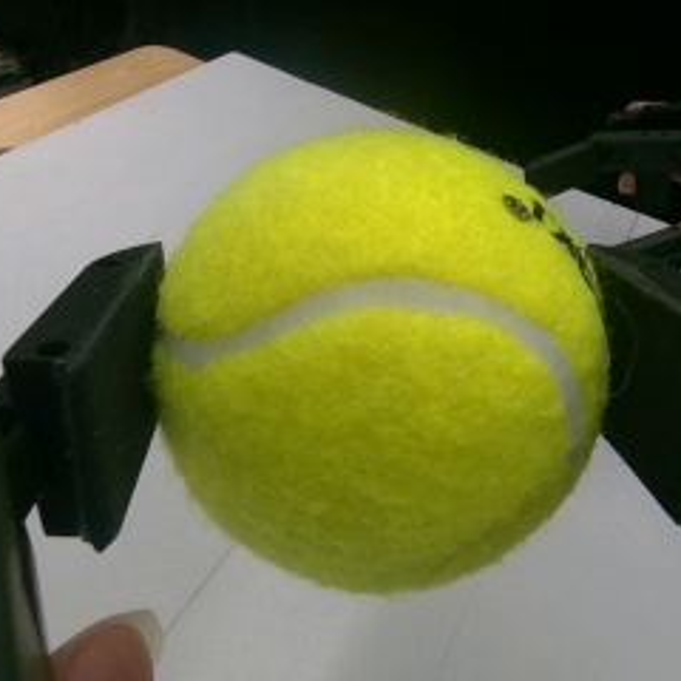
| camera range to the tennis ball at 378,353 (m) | 0.077 |
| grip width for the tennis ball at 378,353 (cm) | 6.7 |
